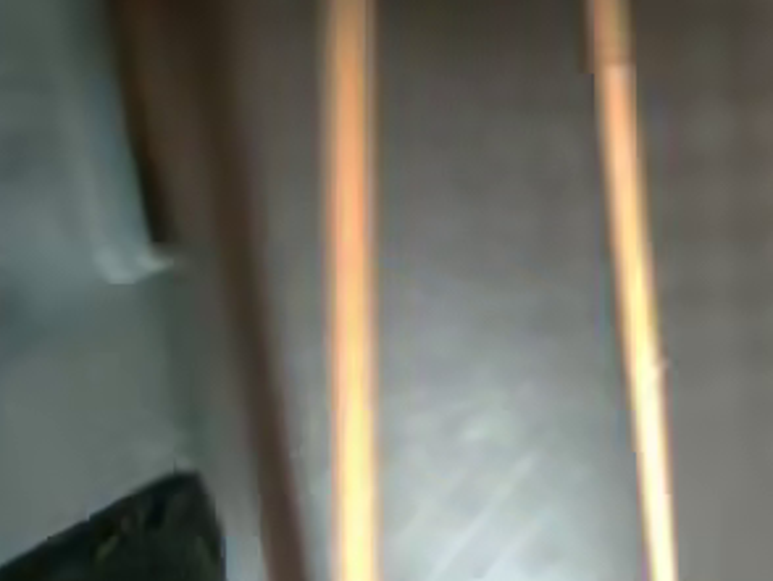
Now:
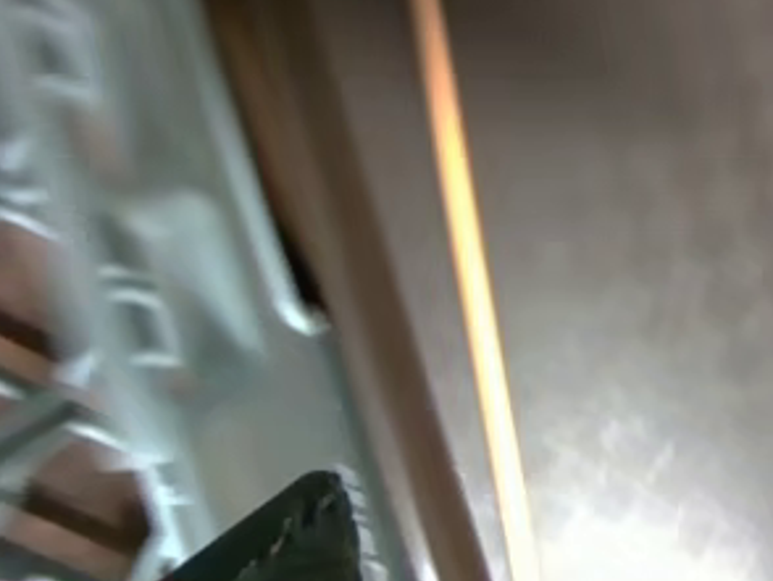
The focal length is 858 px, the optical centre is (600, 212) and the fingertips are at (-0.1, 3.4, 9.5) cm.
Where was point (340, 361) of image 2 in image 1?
[177, 315]
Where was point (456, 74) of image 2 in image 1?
out of view
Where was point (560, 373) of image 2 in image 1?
[427, 354]
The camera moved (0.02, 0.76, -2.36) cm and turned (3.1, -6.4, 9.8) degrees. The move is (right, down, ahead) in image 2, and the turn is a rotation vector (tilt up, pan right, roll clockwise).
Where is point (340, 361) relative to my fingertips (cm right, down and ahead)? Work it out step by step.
Same point in image 1: (177, 315)
Lens distortion: small
Without the rotation = (177, 315) rotated by (-3.1, 6.4, -9.8) degrees = (313, 417)
Shift in y = 417 − 361 = 56 px
Pixels from centre = 417 − 212 = 205 px
Depth = (focal length × move down − pixels from centre × move ahead) / shift = (858 × 0.76 − 205 × (-2.36)) / 56 = (652.08 − (-483.8)) / 56 = 1135.88 / 56 = 20.3 cm
Right of the camera = (x − centre x) × depth / focal length = (340 − 600) × 20.3 / 858 = -6.2 cm
Down from the camera = (y − centre y) × depth / focal length = (361 − 212) × 20.3 / 858 = 3.5 cm
Offset = (right, down, depth) − fingertips = (-6.2, 3.5, 20.3) − (-0.1, 3.4, 9.5) = (-6.1, 0.1, 10.8) cm
Is that point where the fingertips would close? no
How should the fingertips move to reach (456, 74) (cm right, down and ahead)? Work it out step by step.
Same point in image 1: out of view, so can't triangulate
Depth by eye ≈ 22.1 cm
Right of the camera = (x − centre x) × depth / focal length = (456 − 600) × 22.1 / 858 = -3.7 cm
Down from the camera = (y − centre y) × depth / focal length = (74 − 212) × 22.1 / 858 = -3.6 cm
Offset = (right, down, depth) − fingertips = (-3.7, -3.6, 22.1) − (-0.1, 3.4, 9.5) = (-3.6, -7.0, 12.6) cm
Is that point where the fingertips would close? no
